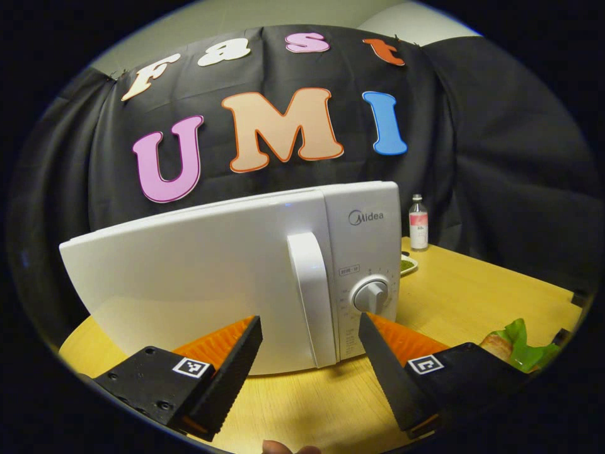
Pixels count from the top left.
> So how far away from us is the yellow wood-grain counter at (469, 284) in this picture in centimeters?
31.0
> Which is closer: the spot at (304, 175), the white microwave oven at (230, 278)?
white microwave oven at (230, 278)
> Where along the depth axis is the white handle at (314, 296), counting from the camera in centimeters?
14.9
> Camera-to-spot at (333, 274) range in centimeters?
16.7
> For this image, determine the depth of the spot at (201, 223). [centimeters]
14.2
